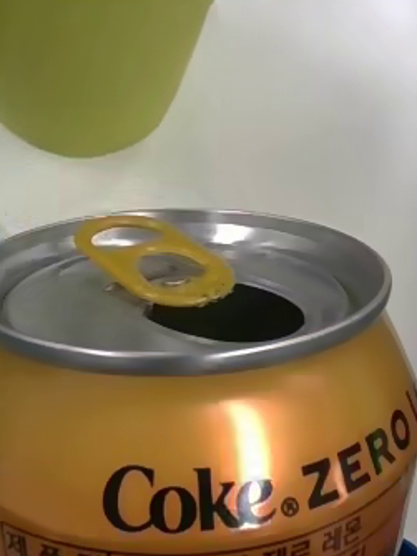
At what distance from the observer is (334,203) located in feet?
1.793

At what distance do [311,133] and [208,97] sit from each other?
3.60 inches

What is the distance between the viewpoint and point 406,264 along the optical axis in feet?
1.782

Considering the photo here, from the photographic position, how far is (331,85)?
0.578 m

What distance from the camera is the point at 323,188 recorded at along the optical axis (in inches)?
21.59

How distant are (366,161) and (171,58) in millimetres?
216

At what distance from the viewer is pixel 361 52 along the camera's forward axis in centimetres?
59.3

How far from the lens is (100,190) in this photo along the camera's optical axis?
51.1cm

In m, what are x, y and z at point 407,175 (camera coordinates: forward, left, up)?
(0.567, -0.169, 0.087)

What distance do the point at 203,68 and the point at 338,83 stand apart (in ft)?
0.387

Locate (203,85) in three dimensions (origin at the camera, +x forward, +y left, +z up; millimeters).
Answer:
(554, 4, 159)

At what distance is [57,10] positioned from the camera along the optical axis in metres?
0.316

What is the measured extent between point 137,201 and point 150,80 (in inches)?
4.39

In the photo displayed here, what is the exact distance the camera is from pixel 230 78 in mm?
561

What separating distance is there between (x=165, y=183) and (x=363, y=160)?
171mm

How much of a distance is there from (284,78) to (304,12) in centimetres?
7.1

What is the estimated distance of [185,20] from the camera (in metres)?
0.376

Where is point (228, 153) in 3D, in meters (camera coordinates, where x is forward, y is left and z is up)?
(0.541, -0.016, 0.101)
